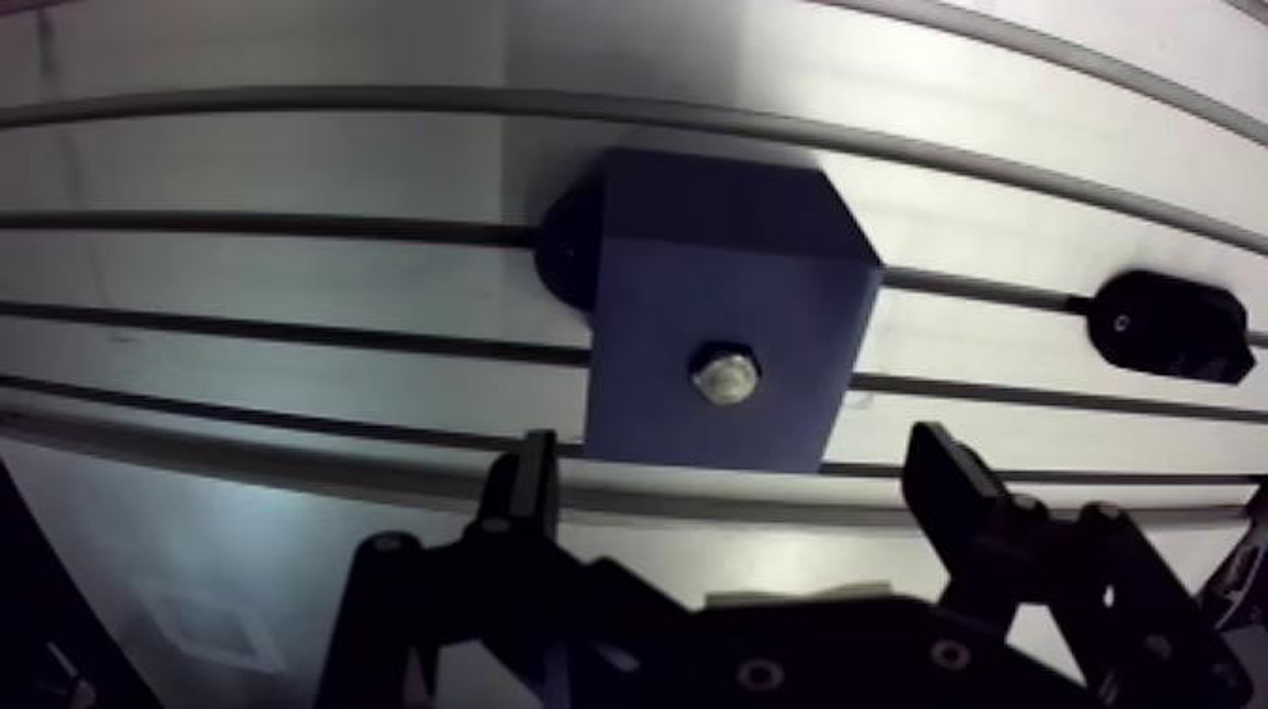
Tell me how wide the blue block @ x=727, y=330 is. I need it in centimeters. 7.3
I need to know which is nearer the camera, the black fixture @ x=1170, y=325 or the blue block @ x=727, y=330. blue block
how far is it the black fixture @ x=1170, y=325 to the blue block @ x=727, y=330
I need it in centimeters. 21.7
